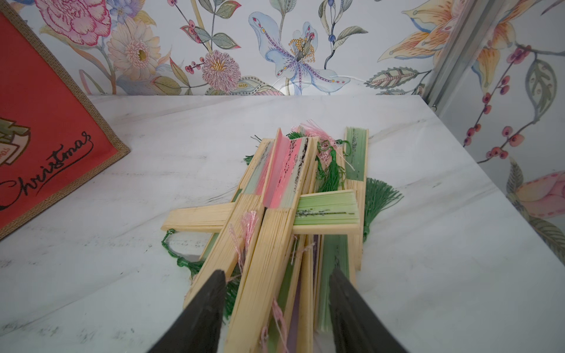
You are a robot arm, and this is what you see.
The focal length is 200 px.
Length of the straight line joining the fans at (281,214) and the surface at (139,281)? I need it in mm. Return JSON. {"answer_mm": 154}
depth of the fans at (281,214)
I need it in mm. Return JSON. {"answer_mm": 176}
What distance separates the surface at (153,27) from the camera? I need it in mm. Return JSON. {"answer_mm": 417}
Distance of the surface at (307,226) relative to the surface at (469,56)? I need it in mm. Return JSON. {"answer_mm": 447}
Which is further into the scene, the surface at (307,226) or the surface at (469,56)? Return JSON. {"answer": "surface at (469,56)"}
